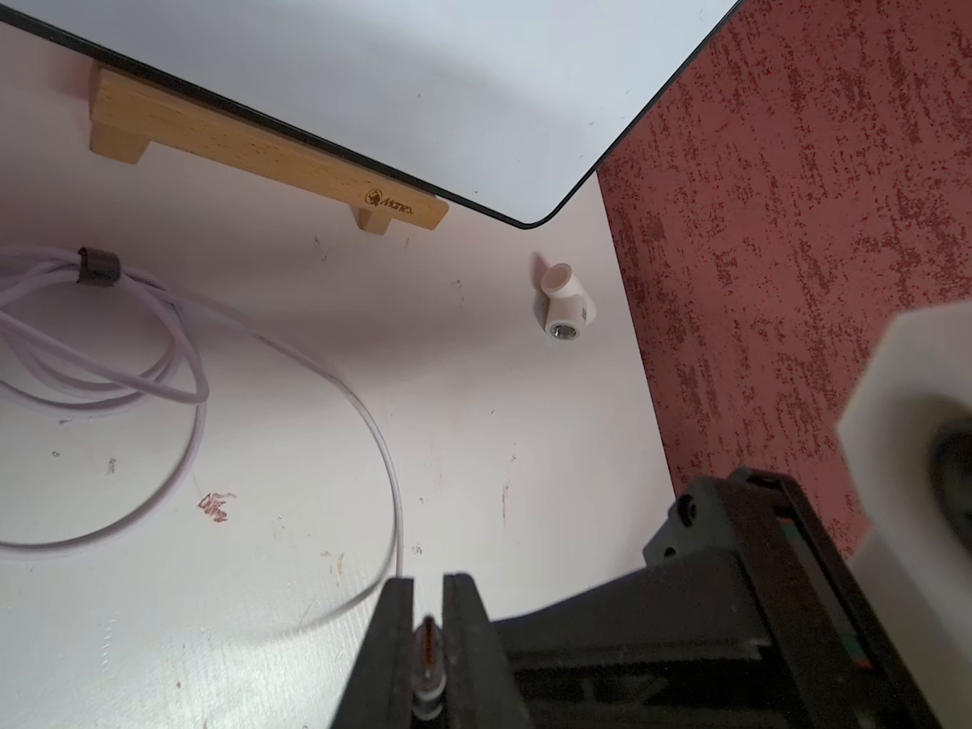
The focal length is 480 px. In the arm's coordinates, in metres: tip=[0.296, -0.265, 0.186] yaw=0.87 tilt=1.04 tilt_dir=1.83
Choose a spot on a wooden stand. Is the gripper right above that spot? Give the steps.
Wooden stand: at (138, 113)
Spot straight below the gripper: (153, 540)
Offset right in the image ≈ -0.046 m
Offset up in the image ≈ 0.156 m
Image right, in the arm's axes = (cos(yaw), sin(yaw)) = (cos(0.87), sin(0.87)) = (0.645, 0.764)
Image up, in the arm's axes = (-sin(yaw), cos(yaw)) = (-0.764, 0.645)
Move = offset right × image right + offset up × image up = -0.046 × (0.645, 0.764) + 0.156 × (-0.764, 0.645) = (-0.149, 0.065) m
Goal = tip + move = (0.296, -0.265) + (-0.149, 0.065) = (0.147, -0.200) m
Length of the move = √((-0.149)² + 0.065²) = 0.163 m
Lined up (within 0.02 m)? 0.163 ≥ 0.02, so no
